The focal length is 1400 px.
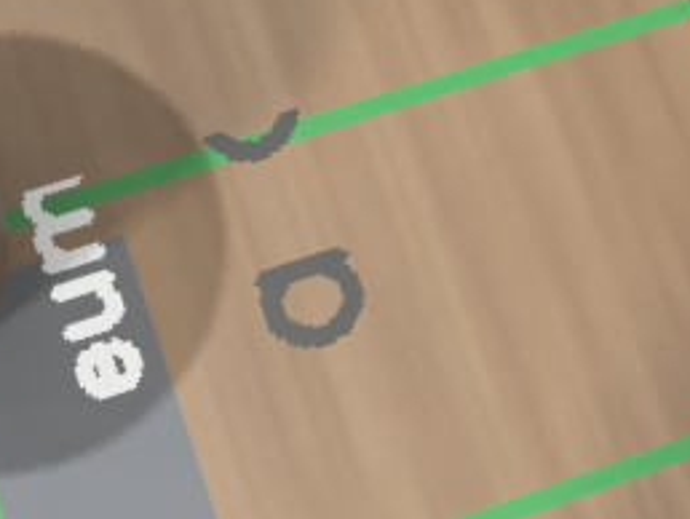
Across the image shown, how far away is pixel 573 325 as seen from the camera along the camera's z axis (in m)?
0.238

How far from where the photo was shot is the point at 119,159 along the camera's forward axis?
0.244 meters

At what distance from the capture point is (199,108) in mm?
247

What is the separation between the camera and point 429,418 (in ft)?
0.764
